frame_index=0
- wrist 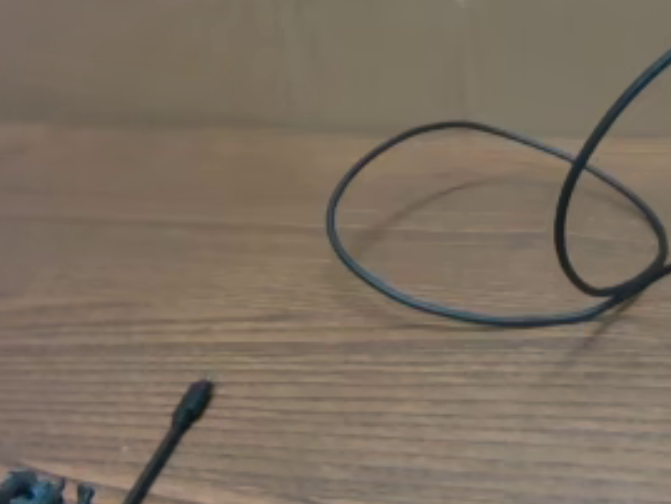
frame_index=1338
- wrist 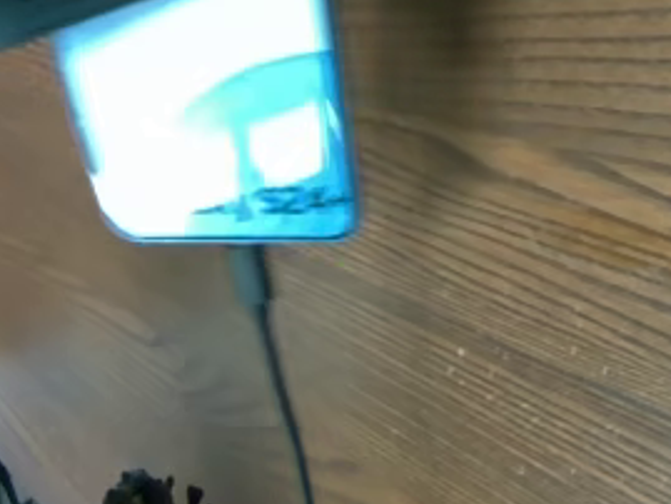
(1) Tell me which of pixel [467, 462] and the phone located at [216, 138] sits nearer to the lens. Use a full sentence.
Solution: Comparing pixel [467, 462] and the phone located at [216, 138], the smaller distance from the camera belongs to the phone located at [216, 138].
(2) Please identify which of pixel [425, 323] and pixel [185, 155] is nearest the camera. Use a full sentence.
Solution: Pixel [425, 323] and pixel [185, 155] differ in depth, and the closer of them is pixel [185, 155].
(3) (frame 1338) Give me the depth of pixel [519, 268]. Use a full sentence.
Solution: The estimated depth of pixel [519, 268] from the camera is 27.0 cm.
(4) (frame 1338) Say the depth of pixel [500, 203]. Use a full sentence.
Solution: Judging by eye, pixel [500, 203] is 27.0 cm from the camera.
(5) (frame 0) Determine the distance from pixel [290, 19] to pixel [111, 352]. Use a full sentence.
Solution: The Euclidean distance from pixel [290, 19] to pixel [111, 352] measures 32.1 cm.
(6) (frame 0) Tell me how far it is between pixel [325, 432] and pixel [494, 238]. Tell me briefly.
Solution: Straight-line distance, pixel [325, 432] to pixel [494, 238]: 17.9 cm.
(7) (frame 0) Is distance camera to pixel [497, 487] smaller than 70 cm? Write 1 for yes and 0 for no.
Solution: 1
